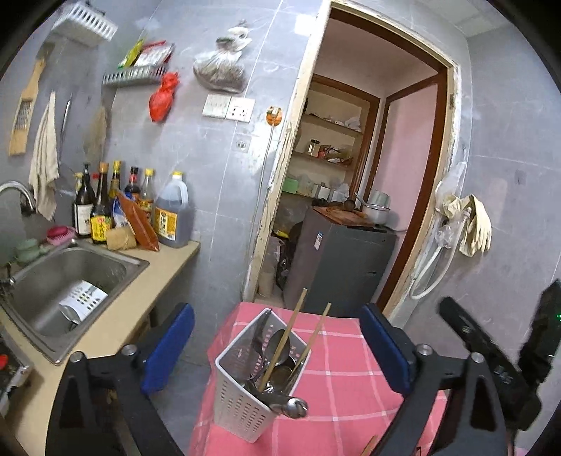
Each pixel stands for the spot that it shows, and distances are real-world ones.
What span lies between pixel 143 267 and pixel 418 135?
1645 millimetres

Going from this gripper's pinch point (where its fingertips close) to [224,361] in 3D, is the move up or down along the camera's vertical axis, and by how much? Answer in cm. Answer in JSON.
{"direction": "down", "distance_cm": 8.3}

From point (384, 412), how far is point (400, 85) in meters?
2.128

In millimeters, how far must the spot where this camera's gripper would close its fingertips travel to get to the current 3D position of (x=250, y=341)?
152

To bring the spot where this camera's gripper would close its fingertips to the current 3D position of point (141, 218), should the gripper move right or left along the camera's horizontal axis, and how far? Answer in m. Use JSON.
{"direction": "left", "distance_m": 0.397}

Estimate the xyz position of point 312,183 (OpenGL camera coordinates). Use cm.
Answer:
(34.0, 57.2, -198.4)

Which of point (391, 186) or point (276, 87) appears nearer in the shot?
point (276, 87)

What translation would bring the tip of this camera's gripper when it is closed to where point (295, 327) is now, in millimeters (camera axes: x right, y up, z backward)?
(42, -154, -330)

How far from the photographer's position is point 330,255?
3.943 ft

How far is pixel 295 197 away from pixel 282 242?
46.7 cm

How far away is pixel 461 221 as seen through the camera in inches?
24.38

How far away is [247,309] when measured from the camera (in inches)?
20.02

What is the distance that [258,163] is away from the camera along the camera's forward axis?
27.39 inches

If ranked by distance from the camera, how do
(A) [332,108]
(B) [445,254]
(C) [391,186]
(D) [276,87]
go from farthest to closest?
1. (A) [332,108]
2. (C) [391,186]
3. (B) [445,254]
4. (D) [276,87]

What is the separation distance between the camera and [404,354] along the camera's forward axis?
7.2 cm

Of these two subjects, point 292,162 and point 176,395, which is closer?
point 176,395

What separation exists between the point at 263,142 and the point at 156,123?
16.27 inches

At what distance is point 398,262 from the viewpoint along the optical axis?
96.2cm

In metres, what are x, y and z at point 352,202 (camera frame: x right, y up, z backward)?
(0.527, 0.292, -1.438)

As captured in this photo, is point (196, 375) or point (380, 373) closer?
point (380, 373)

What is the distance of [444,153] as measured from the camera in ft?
2.296

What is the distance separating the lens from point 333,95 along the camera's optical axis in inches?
67.51

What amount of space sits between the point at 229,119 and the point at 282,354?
0.696 metres

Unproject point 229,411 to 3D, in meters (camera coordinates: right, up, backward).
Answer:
(-0.055, -0.197, -0.193)

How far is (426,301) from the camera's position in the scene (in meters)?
0.841

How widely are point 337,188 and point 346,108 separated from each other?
860 mm

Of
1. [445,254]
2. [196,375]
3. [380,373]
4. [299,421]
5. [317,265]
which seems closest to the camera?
[299,421]
